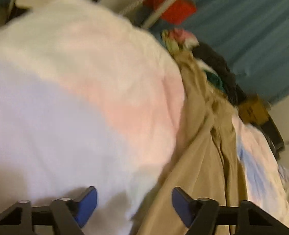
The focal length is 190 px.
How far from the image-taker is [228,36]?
1.532m

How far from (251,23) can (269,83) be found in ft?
2.503

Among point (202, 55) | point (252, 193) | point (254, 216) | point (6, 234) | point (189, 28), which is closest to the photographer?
point (6, 234)

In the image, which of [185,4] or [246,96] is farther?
[246,96]

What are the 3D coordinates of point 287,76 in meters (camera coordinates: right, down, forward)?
(1.650, -0.537, 1.715)

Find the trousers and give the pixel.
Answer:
[206,145]

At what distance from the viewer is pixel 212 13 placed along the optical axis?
4.622 feet

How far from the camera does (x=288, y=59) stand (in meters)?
1.592

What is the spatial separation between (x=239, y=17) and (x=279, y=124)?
117.8cm

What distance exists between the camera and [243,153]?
1.922 feet

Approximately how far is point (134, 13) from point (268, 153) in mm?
1125

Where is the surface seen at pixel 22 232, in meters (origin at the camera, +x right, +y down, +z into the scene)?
(-0.048, 0.044, 0.053)

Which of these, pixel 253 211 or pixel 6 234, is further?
pixel 253 211

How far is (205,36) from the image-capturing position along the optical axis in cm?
156.1

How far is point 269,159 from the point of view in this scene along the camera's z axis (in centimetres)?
76.2

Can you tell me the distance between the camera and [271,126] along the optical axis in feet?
5.243

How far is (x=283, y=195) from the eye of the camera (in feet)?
2.191

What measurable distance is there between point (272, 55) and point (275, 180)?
4.949 feet
